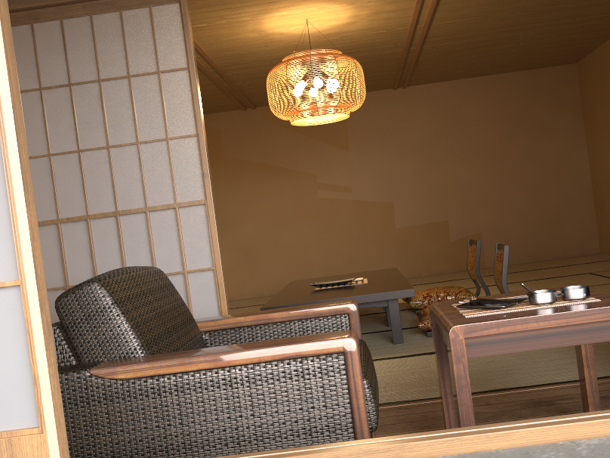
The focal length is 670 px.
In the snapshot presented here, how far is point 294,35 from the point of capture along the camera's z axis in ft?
19.2

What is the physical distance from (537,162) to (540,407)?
6573 mm

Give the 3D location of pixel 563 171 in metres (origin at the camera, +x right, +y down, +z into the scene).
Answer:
(3.38, -0.75, 8.60)

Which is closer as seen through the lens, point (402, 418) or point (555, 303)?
point (555, 303)

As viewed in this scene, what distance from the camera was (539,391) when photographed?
9.29ft

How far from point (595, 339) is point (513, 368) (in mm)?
1506

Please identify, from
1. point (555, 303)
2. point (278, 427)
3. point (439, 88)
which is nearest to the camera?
point (278, 427)

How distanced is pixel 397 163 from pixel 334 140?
88 cm

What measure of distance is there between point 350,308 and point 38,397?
1.37m

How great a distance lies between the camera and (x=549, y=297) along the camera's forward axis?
197cm

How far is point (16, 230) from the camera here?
1296 millimetres

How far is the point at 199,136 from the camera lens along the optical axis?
296 cm

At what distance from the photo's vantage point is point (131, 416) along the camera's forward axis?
180 centimetres

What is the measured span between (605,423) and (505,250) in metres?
3.22

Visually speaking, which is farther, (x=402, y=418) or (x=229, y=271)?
(x=229, y=271)

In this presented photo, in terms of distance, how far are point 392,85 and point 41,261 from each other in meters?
7.67

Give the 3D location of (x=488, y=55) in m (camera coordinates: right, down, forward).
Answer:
(2.09, -1.96, 7.51)

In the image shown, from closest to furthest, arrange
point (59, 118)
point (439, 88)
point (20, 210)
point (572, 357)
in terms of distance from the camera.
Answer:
point (20, 210)
point (572, 357)
point (59, 118)
point (439, 88)

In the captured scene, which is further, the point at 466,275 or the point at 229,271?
the point at 229,271

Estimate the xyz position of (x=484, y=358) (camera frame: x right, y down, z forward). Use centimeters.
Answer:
(97, 70, 358)

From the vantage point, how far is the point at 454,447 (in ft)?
4.03

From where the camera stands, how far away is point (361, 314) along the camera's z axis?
5.99m

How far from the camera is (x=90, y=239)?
300 centimetres
